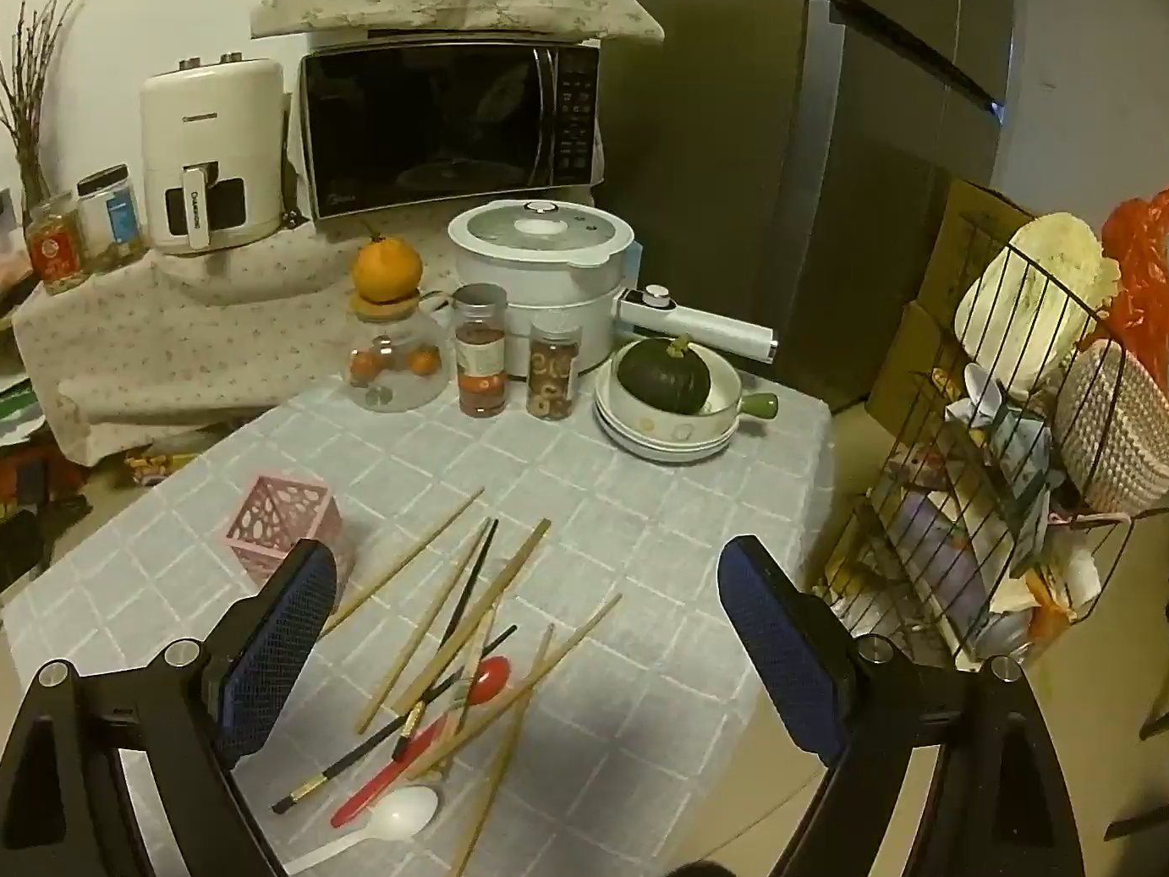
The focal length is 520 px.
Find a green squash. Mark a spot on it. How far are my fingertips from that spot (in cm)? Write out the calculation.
Where the fingertips would meet: pixel (533, 544), depth ~ 12.9 cm
Green squash: pixel (664, 373), depth ~ 51.4 cm
Ahead = object depth - fingertip depth = 51.4 - 12.9 = 38.5 cm
Right of the fingertips ~ 13.5 cm
Down from the fingertips ~ -6.4 cm
Distance = sqrt(ahead**2 + right**2 + down**2) = sqrt(38.5**2 + 13.5**2 + (-6.4)**2) = 41.3 cm
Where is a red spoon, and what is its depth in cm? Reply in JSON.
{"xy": [491, 678], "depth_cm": 35.1}
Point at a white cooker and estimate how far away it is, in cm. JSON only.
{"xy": [557, 254], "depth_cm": 55.0}
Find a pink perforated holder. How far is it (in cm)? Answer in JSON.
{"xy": [279, 514], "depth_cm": 39.8}
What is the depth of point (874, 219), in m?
0.685
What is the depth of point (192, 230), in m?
0.573
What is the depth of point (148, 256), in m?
0.615
